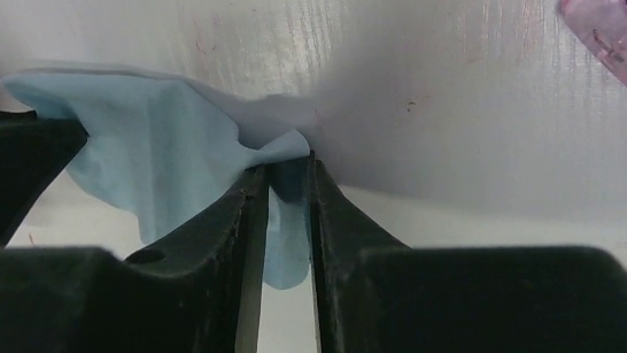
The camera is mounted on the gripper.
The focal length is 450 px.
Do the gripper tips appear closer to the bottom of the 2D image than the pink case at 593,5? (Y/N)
Y
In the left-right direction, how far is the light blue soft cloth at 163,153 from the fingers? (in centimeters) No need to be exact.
left by 5
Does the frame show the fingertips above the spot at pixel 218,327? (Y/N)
Y
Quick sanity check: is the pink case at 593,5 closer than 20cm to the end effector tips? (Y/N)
Y
